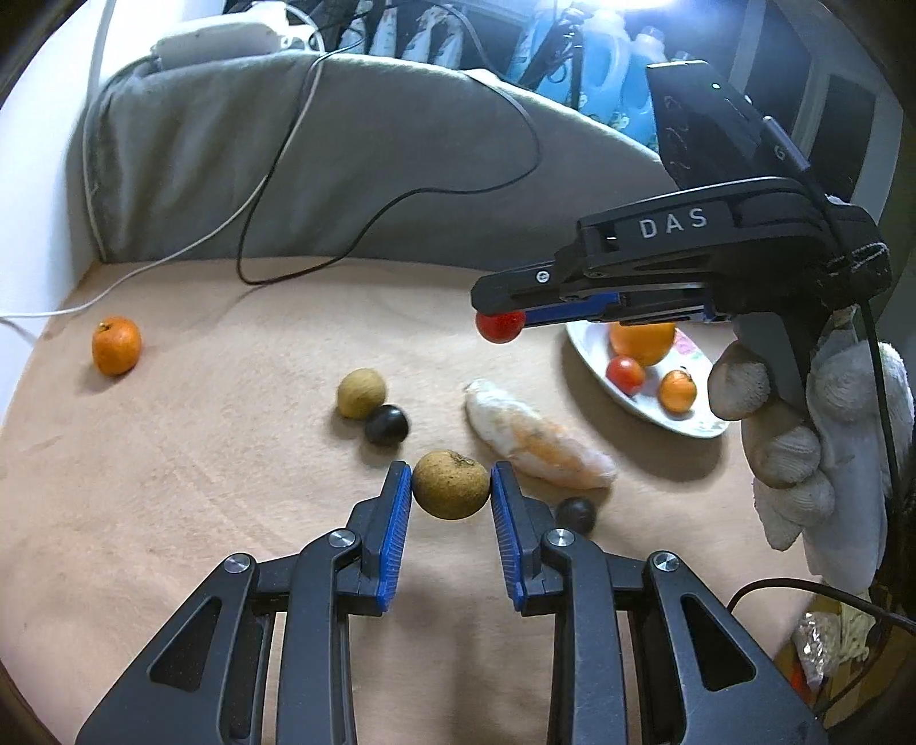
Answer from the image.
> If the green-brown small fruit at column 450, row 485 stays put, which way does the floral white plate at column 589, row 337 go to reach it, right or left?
left
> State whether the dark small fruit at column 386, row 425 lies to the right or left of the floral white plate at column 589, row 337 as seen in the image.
left
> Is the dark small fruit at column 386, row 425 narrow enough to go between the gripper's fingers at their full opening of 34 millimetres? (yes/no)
yes
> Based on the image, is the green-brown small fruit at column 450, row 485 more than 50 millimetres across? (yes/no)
no
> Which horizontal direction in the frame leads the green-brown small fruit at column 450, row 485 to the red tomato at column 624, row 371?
right
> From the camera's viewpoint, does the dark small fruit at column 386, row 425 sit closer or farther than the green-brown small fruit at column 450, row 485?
farther
